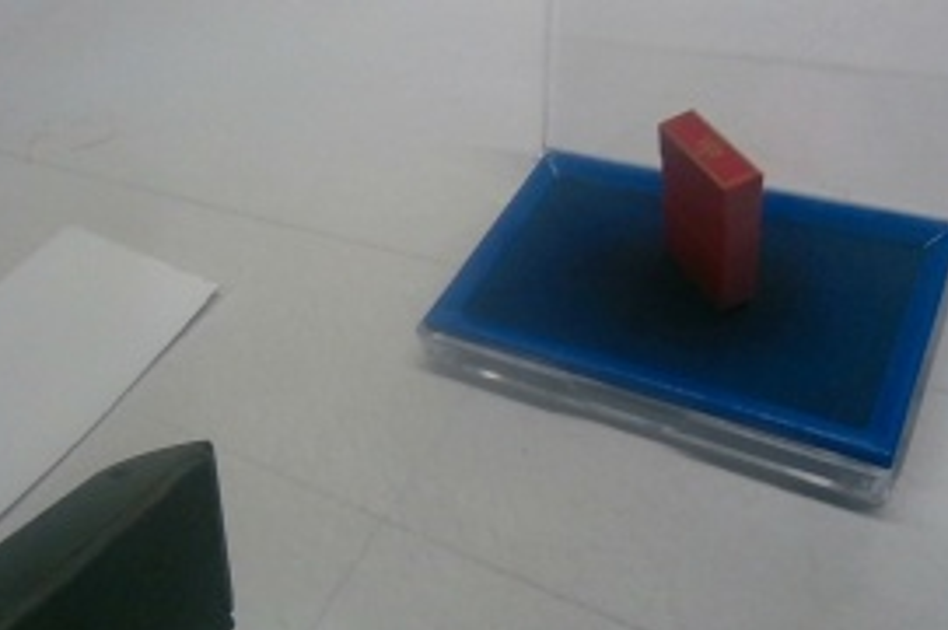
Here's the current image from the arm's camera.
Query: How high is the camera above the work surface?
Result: It's 0.178 m up.
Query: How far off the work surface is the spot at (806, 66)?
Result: Its height is 0.034 m.
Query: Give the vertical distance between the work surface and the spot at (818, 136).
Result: It's 0.015 m up.
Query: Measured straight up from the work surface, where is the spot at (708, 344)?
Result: Its height is 0.016 m.
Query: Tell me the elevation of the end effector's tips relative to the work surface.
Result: The drop is 0.082 m.
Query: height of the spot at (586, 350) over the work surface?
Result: It's 0.016 m up.
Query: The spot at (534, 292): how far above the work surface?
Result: It's 0.016 m up.
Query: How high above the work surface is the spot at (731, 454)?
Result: It's 0.000 m up.
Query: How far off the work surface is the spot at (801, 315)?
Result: It's 0.016 m up.
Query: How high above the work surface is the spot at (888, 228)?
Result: Its height is 0.017 m.
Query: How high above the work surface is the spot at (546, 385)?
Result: Its height is 0.000 m.
